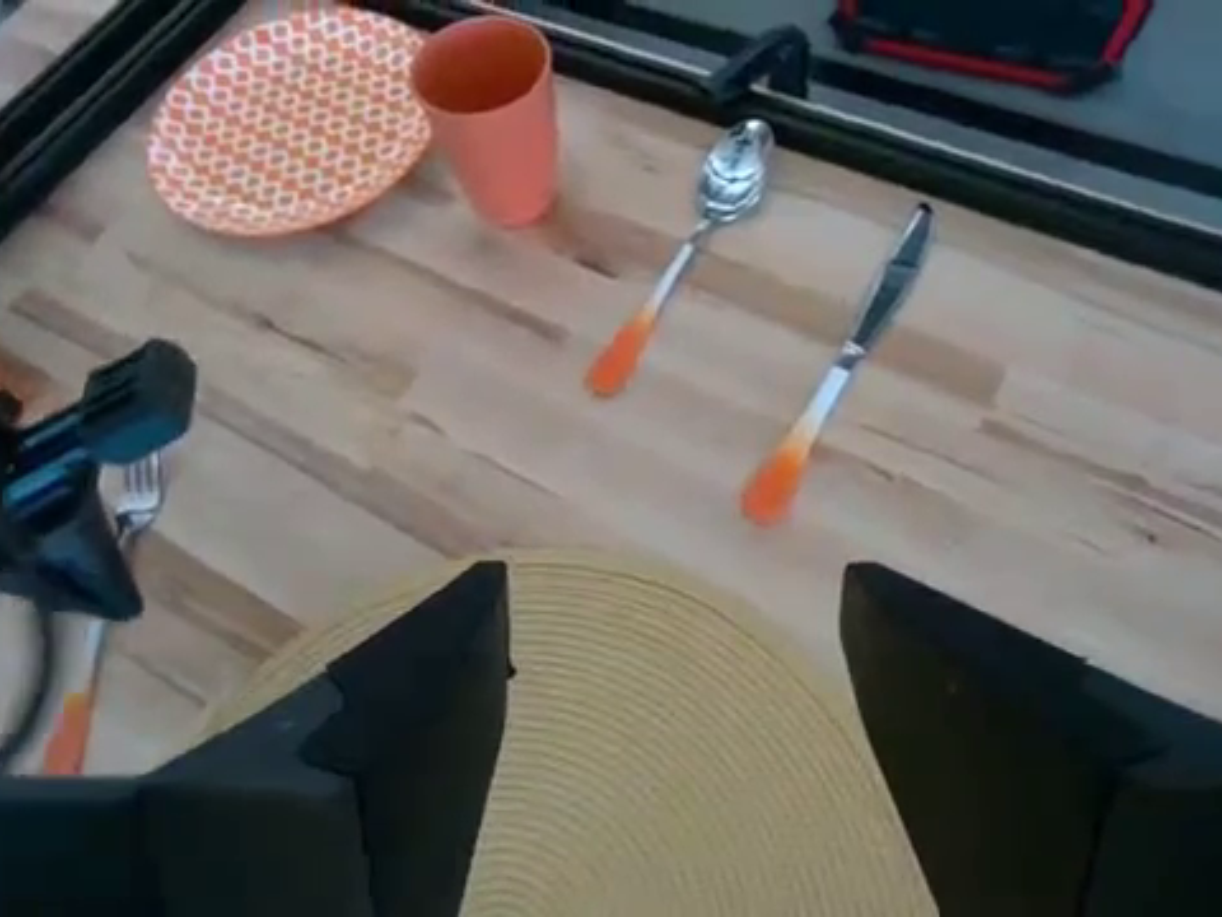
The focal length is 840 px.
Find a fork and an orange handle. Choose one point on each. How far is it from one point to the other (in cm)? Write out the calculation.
Fork: pixel (141, 497), depth ≈ 47.7 cm
Orange handle: pixel (775, 482), depth ≈ 43.9 cm
Gap in the image plane ≈ 35.7 cm
Depth gap = 47.7 − 43.9 = 3.8 cm
Straight-line distance = √(gap in the image plane² + depth gap²) = √(35.7² + 3.8²) = 35.9 cm
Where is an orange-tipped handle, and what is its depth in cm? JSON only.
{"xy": [609, 373], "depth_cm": 47.9}
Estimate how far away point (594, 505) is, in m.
0.45
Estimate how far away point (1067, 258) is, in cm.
47.9
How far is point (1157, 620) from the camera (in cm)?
38.9
